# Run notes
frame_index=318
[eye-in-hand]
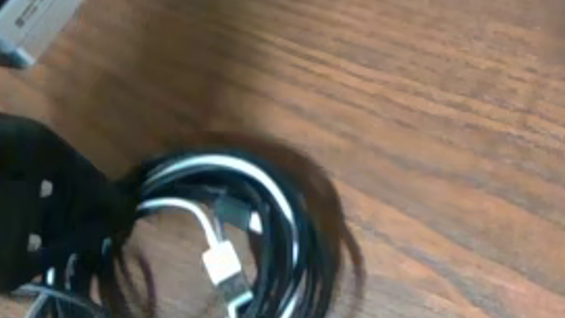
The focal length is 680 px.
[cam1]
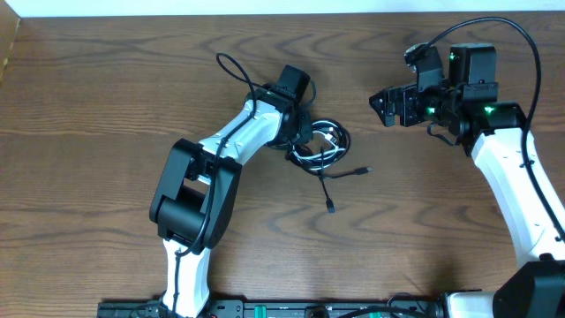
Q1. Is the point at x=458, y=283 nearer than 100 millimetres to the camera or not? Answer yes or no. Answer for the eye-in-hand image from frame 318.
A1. No.

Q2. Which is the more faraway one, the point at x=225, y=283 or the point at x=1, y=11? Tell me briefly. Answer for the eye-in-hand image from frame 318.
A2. Farther: the point at x=225, y=283

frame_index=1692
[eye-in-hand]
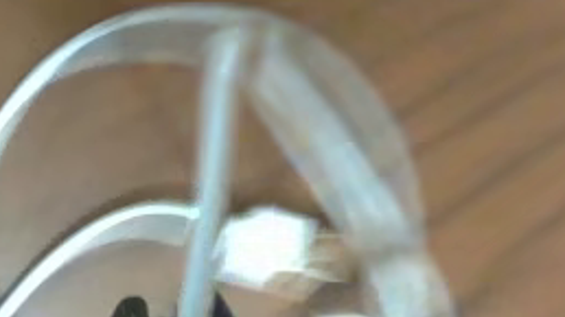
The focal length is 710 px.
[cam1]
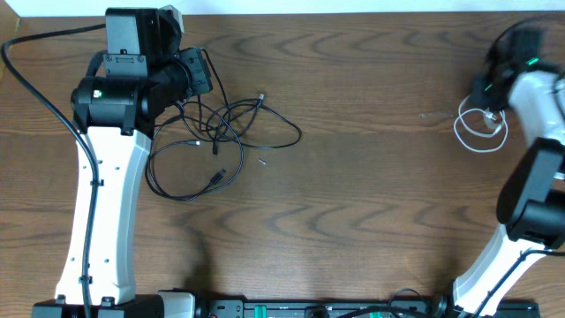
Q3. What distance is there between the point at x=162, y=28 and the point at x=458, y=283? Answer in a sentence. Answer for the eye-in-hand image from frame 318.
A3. They're about 202 millimetres apart.

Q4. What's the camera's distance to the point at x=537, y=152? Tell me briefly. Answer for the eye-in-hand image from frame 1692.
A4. Looks like 192 millimetres.

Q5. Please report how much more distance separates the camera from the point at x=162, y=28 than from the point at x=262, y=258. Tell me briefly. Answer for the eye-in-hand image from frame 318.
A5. About 73 millimetres.

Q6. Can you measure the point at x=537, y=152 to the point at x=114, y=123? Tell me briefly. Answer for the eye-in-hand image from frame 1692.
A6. ~106 millimetres

